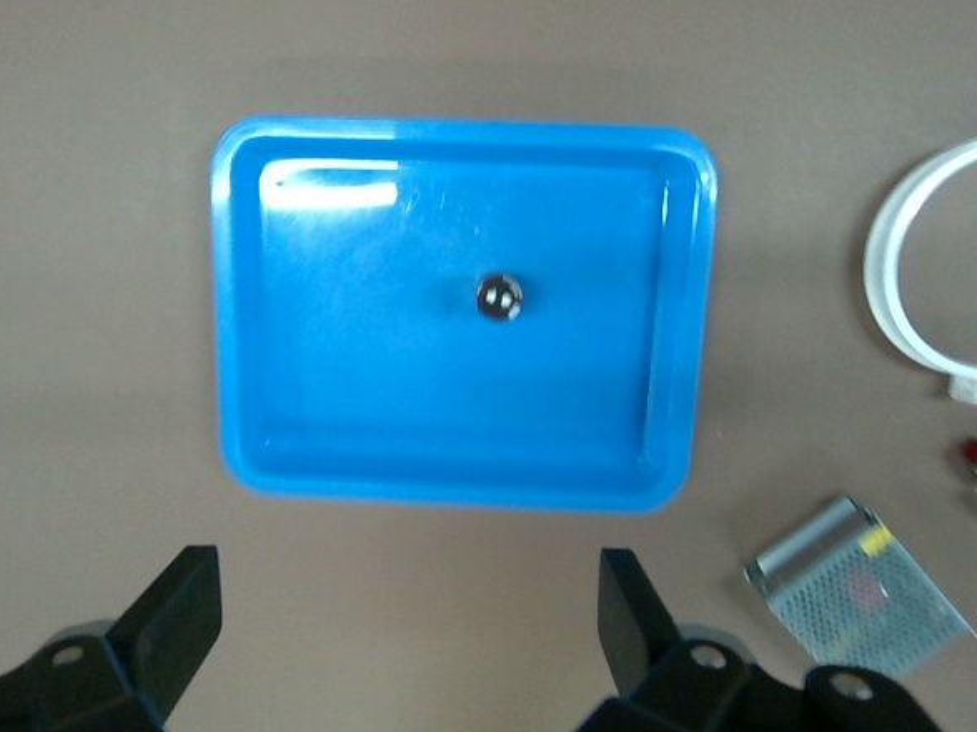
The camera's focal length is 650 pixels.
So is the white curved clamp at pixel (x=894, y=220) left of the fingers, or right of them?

Right

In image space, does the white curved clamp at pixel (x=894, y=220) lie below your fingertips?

No

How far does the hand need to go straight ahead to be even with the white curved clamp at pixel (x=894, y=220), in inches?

Approx. 11in

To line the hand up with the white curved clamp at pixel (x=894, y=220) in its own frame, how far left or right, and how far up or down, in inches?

12in right / 5in up

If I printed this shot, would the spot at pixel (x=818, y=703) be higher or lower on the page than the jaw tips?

Lower

